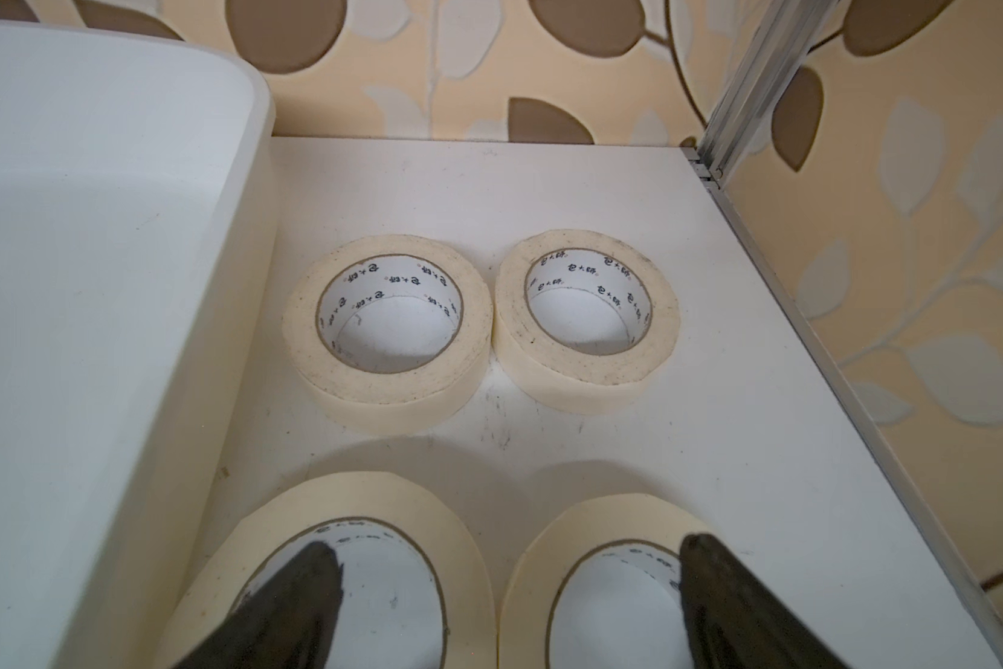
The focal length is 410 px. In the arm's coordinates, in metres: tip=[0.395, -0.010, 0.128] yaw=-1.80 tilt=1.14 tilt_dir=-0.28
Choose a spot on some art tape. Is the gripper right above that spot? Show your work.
Art tape: pixel (390, 279)
Going straight down, the gripper lands at: (478, 614)
Gap right in the image ≈ -0.065 m
Gap up in the image ≈ 0.175 m
Image right, in the arm's axes = (cos(yaw), sin(yaw)) = (cos(-1.80), sin(-1.80)) = (-0.227, -0.974)
Image up, in the arm's axes = (-sin(yaw), cos(yaw)) = (0.974, -0.227)
Move = gap right × image right + gap up × image up = -0.065 × (-0.227, -0.974) + 0.175 × (0.974, -0.227) = (0.185, 0.024) m
Target = tip + move = (0.395, -0.010) + (0.185, 0.024) = (0.580, 0.014) m
Length of the move = √(0.185² + 0.024²) = 0.187 m
Lined up (within 0.02 m)? 0.187 ≥ 0.02, so no
